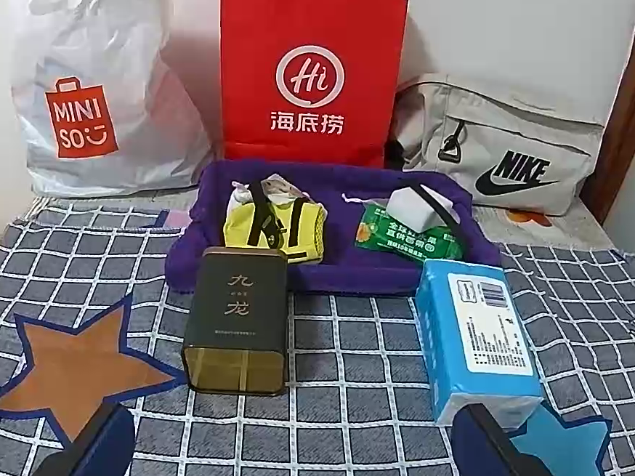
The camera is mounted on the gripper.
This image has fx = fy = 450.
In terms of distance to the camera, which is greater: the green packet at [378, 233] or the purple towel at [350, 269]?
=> green packet
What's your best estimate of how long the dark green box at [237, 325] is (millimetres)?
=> 131
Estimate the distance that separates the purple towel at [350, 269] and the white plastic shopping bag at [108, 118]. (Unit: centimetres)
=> 32.3
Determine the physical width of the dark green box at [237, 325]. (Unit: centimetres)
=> 7.8
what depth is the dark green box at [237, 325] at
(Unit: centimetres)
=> 34.3
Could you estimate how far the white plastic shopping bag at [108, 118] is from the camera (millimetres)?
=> 459
